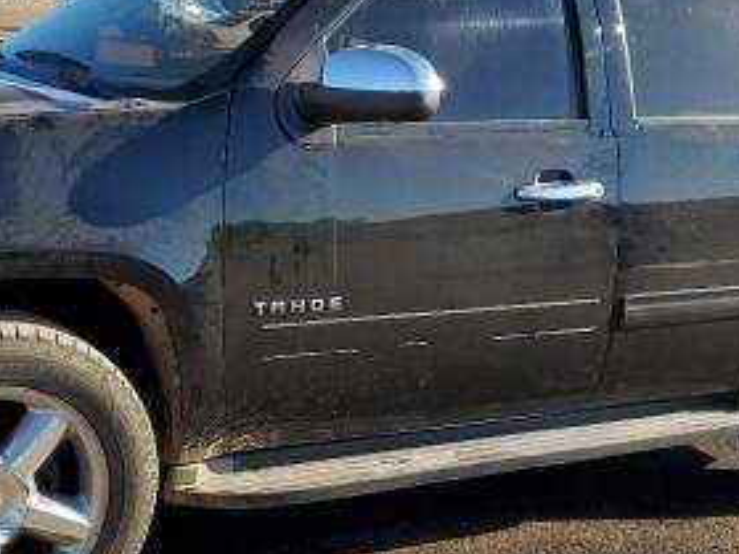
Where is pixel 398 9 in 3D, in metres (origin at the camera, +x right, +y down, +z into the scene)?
(0.08, -0.74, 3.68)

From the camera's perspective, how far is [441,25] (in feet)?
12.3

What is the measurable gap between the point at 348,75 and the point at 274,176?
31 cm

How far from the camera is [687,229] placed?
13.2 feet

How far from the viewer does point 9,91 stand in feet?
11.0

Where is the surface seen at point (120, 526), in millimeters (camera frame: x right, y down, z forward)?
(-603, 601, 3242)

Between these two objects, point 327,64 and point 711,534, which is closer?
point 327,64

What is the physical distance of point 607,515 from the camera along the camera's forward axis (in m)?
4.46

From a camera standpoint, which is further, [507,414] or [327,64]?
[507,414]

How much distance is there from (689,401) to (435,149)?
1.35 m

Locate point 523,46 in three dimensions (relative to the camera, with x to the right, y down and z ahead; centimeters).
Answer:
(44, -66, 385)

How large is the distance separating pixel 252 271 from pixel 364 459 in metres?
0.65

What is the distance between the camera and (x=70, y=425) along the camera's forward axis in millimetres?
3153

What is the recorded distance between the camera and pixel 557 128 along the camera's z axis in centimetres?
381

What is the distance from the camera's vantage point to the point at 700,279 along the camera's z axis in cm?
409

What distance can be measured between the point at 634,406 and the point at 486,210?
953 millimetres

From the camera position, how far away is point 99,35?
13.1ft

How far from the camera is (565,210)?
12.4 ft

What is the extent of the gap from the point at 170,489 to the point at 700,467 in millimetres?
2377

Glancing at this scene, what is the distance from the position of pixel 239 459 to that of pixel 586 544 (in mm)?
1245

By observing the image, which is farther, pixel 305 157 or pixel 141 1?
pixel 141 1
